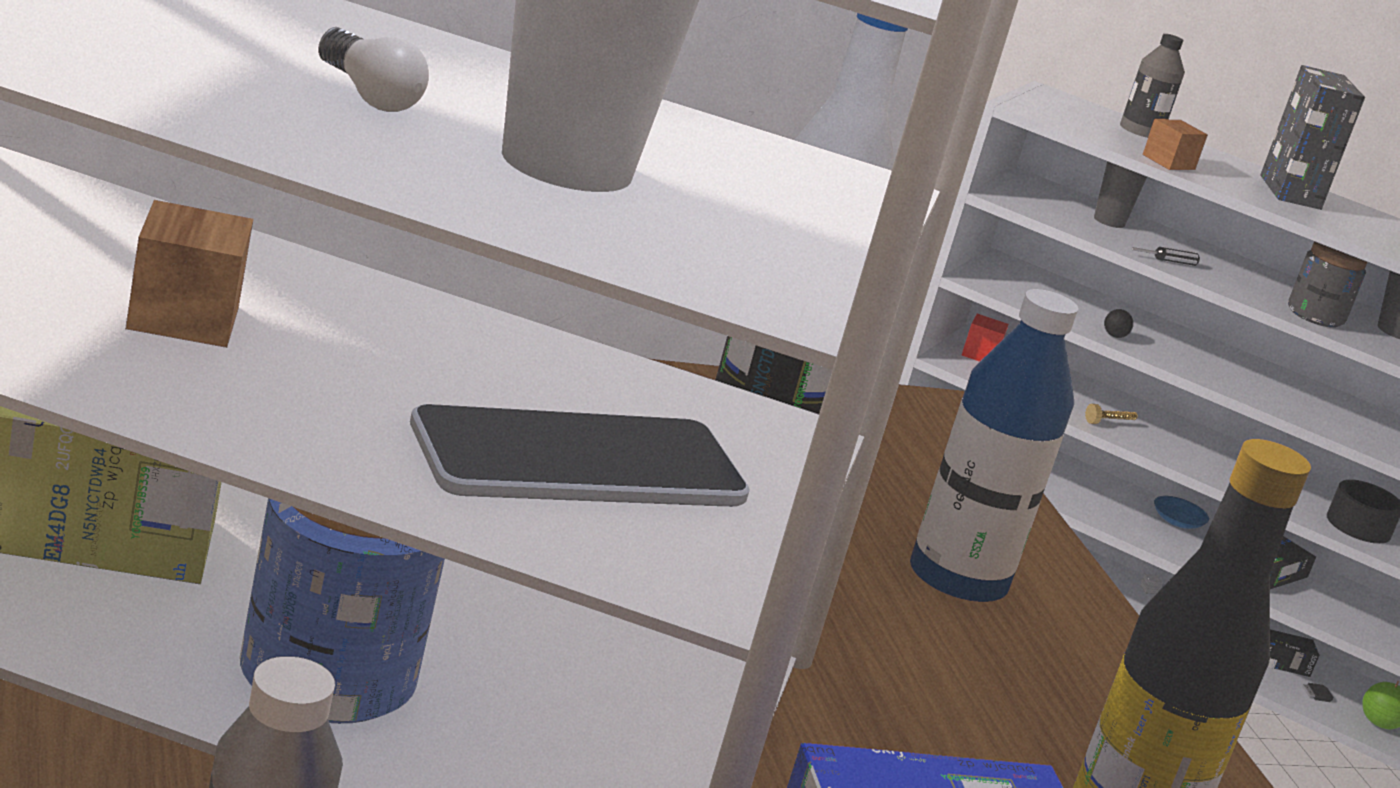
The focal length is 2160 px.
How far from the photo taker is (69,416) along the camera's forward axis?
0.90m

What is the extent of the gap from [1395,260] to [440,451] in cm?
211.3

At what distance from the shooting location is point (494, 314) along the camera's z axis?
1095 millimetres

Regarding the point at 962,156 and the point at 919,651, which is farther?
the point at 919,651

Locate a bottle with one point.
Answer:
(999,456)

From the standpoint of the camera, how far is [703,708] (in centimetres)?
106.2

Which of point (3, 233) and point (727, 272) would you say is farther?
point (3, 233)

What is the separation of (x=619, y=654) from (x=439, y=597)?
0.10 m

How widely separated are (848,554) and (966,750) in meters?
0.19

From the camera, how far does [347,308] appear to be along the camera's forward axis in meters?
1.06

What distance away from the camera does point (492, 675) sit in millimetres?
1043

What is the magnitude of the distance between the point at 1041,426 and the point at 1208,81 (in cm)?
256.6

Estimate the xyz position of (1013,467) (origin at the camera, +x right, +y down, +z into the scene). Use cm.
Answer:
(17.4, 4.1, 120.2)

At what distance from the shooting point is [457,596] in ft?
3.61

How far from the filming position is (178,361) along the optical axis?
967mm

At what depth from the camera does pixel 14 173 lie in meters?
1.11

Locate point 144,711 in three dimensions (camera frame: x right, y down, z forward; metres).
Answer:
(-0.244, 0.140, 0.952)

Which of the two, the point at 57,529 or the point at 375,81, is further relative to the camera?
the point at 57,529
